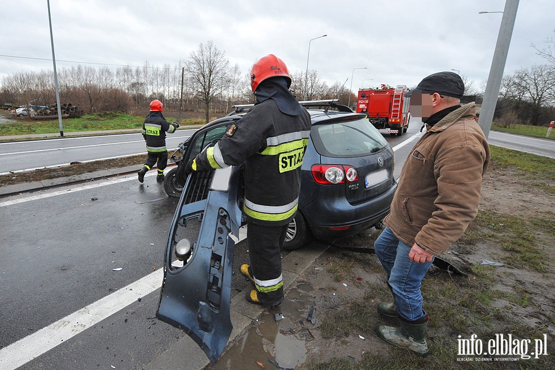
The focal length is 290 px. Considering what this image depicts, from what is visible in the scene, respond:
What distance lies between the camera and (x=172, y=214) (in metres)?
4.55

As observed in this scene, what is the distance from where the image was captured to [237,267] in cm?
305

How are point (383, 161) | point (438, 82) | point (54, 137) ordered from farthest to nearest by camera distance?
point (54, 137)
point (383, 161)
point (438, 82)

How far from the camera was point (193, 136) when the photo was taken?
4.06m

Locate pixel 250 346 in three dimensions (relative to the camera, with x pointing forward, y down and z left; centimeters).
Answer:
(203, 111, 19)

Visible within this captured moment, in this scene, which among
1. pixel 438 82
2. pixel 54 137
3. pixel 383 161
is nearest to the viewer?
pixel 438 82

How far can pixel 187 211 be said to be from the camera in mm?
2293

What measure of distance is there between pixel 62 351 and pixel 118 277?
3.05ft

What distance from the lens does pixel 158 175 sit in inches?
253

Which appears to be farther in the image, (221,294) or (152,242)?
(152,242)

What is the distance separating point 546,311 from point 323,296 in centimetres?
179

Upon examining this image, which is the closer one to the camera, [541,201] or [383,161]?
[383,161]

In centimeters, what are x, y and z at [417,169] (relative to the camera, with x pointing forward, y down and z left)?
(180, -9, -86)

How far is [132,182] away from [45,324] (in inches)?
172

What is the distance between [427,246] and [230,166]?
4.70 feet

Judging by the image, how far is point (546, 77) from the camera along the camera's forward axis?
1168 inches

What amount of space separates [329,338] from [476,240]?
269 cm

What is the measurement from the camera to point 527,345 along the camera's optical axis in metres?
2.05

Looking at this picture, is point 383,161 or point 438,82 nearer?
point 438,82

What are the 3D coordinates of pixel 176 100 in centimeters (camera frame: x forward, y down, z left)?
(5247, -1515, 1802)

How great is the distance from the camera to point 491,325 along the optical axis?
2.23 m

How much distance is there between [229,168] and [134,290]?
152cm

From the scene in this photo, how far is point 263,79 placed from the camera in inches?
80.6
